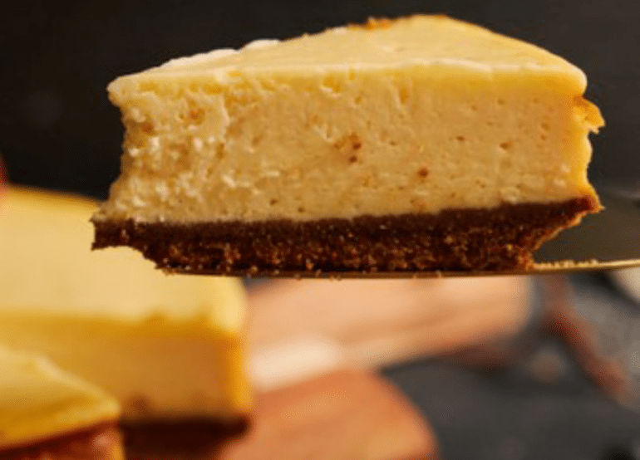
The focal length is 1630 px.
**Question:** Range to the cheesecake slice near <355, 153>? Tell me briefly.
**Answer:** The camera is 13.8 inches from the cheesecake slice near <355, 153>.

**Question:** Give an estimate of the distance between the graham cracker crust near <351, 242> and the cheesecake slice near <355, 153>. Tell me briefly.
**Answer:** Close to 0.8 inches.

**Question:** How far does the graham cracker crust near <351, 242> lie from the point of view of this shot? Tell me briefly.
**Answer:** Close to 13.8 inches.

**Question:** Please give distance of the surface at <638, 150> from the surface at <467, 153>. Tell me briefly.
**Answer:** About 2.0 inches, straight-line.

